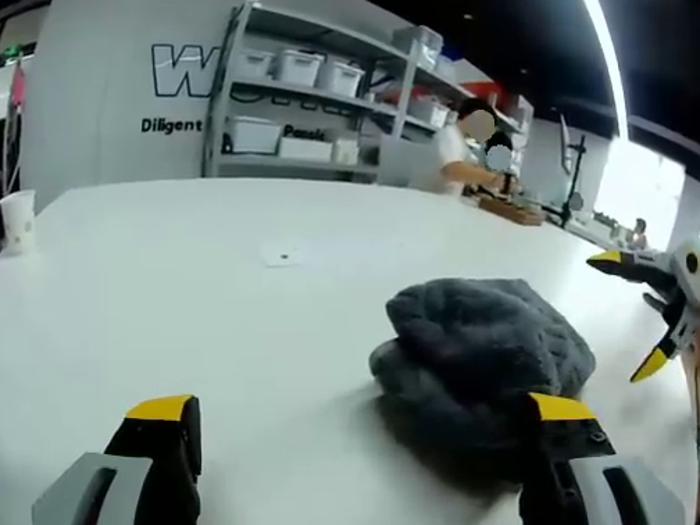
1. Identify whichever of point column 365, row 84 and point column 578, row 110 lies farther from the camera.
Point column 578, row 110.
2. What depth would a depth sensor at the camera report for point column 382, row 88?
286.7 centimeters.
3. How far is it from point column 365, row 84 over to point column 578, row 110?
439.2 centimeters.
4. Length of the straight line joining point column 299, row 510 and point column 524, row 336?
15.2 centimeters.
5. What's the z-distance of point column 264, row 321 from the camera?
25.4 centimeters.
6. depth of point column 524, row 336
13.8 centimeters.
